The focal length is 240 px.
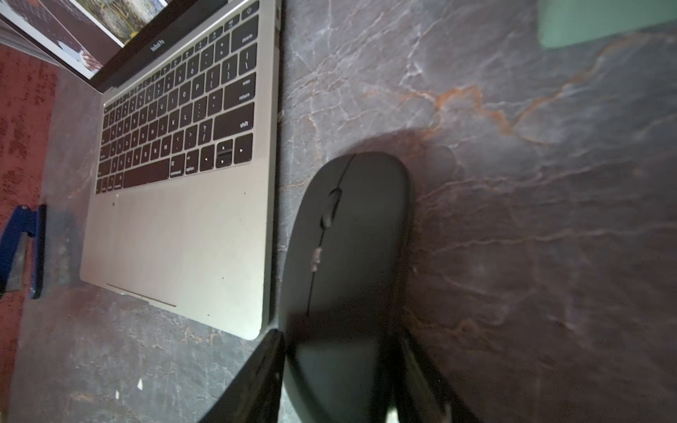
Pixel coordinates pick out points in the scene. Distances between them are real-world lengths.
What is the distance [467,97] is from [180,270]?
199 mm

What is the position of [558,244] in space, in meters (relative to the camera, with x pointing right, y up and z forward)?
(0.072, -0.011, 0.075)

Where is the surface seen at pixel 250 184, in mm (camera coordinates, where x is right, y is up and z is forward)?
(-50, 12, 141)

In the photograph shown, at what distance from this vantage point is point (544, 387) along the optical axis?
7.4cm

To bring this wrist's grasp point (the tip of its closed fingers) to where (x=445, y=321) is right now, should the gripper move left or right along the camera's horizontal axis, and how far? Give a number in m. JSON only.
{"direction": "right", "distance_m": 0.041}

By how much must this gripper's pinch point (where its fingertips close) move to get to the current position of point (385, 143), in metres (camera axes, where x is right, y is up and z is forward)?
(0.023, 0.077, 0.014)

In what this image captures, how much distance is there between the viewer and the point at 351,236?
8.6 centimetres

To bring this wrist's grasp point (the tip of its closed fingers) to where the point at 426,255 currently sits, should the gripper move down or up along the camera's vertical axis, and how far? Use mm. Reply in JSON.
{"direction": "up", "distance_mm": 32}

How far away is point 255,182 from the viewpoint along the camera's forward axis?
13.8cm

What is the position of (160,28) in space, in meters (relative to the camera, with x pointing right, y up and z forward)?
(-0.152, 0.145, 0.207)

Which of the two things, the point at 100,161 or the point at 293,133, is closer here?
the point at 293,133

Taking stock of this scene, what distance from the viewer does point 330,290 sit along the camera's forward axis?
3.35 inches

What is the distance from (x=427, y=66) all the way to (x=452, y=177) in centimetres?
4.7

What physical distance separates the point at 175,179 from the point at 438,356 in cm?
20.7

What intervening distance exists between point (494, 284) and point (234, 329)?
13.1 centimetres

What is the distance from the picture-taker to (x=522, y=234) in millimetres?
81

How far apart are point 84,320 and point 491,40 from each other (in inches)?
17.72

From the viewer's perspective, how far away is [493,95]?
89mm

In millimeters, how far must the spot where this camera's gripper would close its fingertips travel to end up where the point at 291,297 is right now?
24

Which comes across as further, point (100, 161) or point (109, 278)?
point (100, 161)

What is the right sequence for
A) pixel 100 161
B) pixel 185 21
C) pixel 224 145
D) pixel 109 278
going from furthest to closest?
pixel 100 161 > pixel 109 278 > pixel 185 21 > pixel 224 145

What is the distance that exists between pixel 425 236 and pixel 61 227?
0.548 meters

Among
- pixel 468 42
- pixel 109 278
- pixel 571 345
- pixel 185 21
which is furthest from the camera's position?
pixel 109 278

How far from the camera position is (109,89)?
0.948 feet

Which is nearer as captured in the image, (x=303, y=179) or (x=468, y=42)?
(x=468, y=42)

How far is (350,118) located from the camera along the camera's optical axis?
12.0 cm

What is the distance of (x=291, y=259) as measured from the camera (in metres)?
0.103
